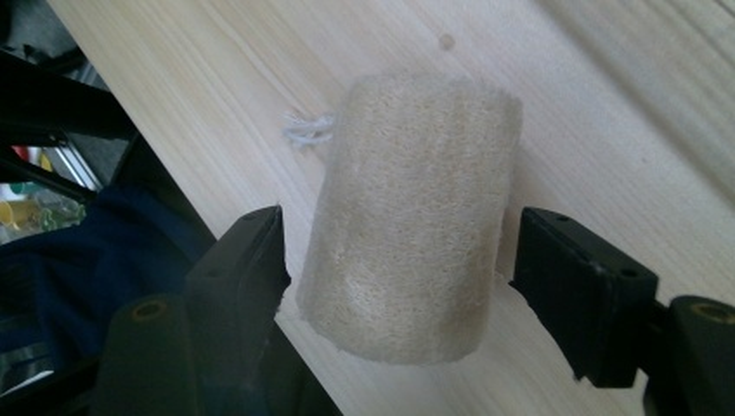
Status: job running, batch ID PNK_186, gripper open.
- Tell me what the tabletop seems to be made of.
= Light-coloured wood
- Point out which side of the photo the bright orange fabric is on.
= The fabric is dark blue, on the left.
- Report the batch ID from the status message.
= PNK_186
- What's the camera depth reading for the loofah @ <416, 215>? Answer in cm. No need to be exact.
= 10
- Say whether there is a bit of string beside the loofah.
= Yes, a bit of pale string sticks out beside it.
